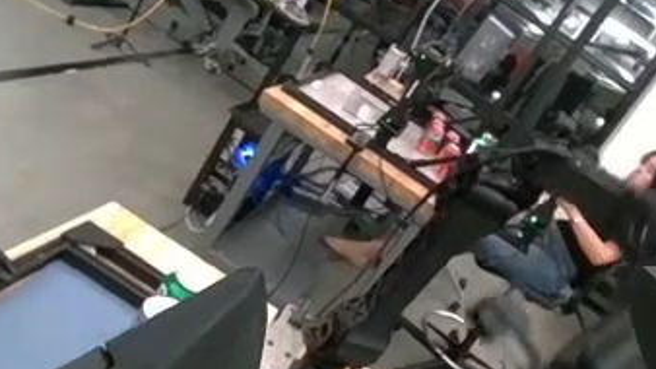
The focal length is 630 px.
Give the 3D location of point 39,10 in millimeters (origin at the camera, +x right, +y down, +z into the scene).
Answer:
(-1586, -965, 3650)

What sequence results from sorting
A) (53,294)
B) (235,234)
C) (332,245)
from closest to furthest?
(53,294) → (235,234) → (332,245)

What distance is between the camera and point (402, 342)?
2.70 meters

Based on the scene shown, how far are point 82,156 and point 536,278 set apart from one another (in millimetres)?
1830

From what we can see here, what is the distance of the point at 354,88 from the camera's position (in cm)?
257.6

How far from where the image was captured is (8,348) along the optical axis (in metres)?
0.67

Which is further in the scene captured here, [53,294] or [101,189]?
[101,189]

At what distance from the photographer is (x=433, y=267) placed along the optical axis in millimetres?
702

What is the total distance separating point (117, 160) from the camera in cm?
274.4

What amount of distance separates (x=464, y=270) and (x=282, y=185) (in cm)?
130.3

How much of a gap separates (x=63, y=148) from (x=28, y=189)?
360mm

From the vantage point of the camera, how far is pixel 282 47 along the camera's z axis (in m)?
3.82

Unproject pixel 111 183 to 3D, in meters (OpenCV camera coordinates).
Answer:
(-0.838, -0.004, 2.557)

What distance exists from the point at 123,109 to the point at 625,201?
2.96m

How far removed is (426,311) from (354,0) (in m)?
2.13

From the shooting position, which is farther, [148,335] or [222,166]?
[222,166]

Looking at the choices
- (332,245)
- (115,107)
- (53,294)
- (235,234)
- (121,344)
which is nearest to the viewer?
(121,344)

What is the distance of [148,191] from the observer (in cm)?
266.7

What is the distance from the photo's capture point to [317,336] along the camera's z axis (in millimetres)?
812

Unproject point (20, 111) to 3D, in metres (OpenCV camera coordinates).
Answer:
(-1.226, -0.293, 2.653)

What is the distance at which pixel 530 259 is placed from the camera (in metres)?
2.13

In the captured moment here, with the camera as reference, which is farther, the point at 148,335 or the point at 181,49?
the point at 181,49

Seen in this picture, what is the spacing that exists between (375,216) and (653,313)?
287.7cm
